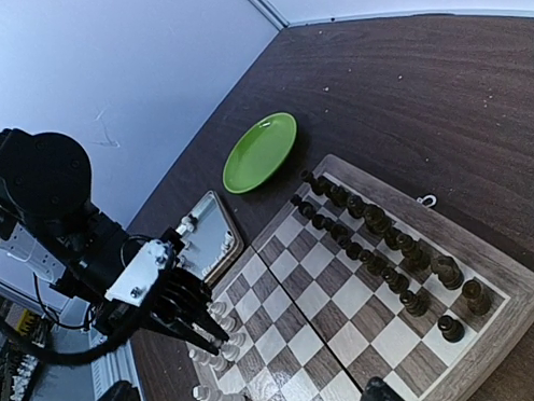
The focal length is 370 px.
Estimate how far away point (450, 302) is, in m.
0.23
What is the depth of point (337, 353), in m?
0.27
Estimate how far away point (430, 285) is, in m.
0.25
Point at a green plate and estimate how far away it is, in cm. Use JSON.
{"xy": [264, 147], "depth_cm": 58.0}
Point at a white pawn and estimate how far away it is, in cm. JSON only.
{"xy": [219, 363], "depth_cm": 35.7}
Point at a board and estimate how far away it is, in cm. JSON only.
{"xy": [326, 326], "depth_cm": 29.7}
